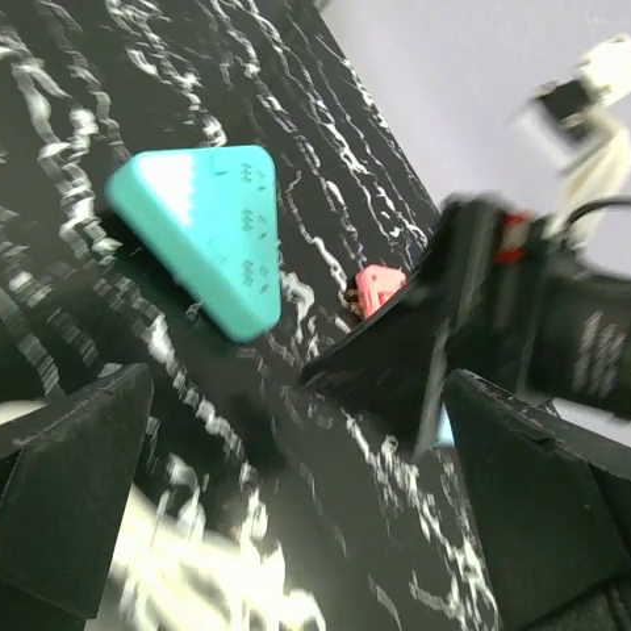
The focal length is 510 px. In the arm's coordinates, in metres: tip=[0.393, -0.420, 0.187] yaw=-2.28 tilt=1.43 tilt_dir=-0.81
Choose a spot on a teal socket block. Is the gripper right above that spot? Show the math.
Teal socket block: at (204, 230)
Where the gripper would land: (107, 490)
Offset right in the picture ≈ 0.014 m
Offset up in the picture ≈ 0.151 m
Picture right, in the arm's axes = (cos(yaw), sin(yaw)) = (cos(-2.28), sin(-2.28)) = (-0.651, -0.759)
Picture up, in the arm's axes = (-sin(yaw), cos(yaw)) = (0.759, -0.651)
Move = offset right × picture right + offset up × picture up = 0.014 × (-0.651, -0.759) + 0.151 × (0.759, -0.651) = (0.105, -0.109) m
Target = tip + move = (0.393, -0.420) + (0.105, -0.109) = (0.498, -0.529) m
Distance to move = √(0.105² + (-0.109)²) = 0.151 m
Lined up (within 0.02 m)? 0.151 ≥ 0.02, so no
